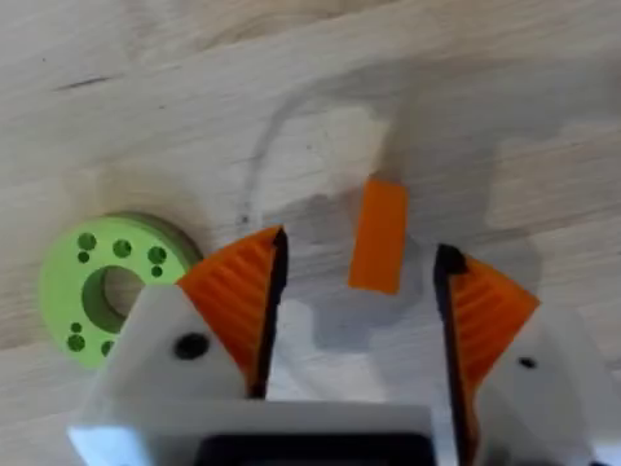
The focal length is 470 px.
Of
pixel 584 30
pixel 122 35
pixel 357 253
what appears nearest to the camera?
pixel 357 253

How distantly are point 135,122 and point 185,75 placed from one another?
38 mm

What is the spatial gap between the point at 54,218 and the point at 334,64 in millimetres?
181

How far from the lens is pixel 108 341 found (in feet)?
0.891

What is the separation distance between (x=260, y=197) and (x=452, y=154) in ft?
0.353

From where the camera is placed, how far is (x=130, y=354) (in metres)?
0.145

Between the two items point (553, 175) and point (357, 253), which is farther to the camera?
point (553, 175)

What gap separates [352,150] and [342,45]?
0.055 meters

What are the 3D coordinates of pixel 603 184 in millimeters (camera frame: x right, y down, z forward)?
(158, -26, 242)

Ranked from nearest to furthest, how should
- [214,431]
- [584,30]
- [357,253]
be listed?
[214,431] < [357,253] < [584,30]

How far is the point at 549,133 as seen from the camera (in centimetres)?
24.2

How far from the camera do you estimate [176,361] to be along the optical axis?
140 millimetres

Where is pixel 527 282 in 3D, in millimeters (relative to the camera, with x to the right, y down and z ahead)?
(121, 28, 255)

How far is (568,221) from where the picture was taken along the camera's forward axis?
24.7 cm

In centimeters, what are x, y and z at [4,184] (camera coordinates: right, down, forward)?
(-17.3, -2.8, 28.5)

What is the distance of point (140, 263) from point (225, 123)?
3.45 inches

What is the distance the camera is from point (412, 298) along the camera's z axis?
264 millimetres

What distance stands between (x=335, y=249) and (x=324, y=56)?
10.5cm

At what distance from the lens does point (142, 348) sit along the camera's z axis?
0.481 ft

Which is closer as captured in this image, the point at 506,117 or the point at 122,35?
the point at 506,117

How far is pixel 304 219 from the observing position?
0.266 metres

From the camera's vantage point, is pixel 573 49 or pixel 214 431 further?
pixel 573 49

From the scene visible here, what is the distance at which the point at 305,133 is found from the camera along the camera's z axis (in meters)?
0.259
